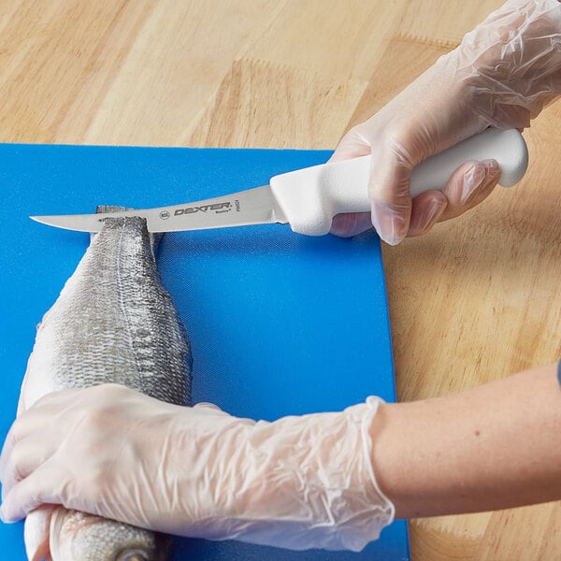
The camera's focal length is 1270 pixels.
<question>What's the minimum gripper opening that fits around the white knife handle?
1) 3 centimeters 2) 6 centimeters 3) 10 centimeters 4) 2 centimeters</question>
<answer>1</answer>
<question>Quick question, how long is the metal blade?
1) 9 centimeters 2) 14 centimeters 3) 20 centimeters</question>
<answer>2</answer>
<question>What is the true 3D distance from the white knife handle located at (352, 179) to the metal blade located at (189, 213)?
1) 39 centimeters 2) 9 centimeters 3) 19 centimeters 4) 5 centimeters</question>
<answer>2</answer>
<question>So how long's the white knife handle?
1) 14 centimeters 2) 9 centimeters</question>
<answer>1</answer>
